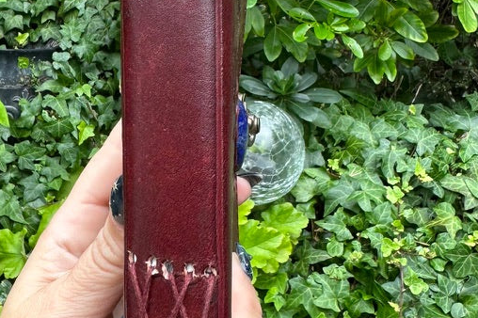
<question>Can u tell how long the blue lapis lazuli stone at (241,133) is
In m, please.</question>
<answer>0.026</answer>
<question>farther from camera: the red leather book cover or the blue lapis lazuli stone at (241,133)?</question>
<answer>blue lapis lazuli stone</answer>
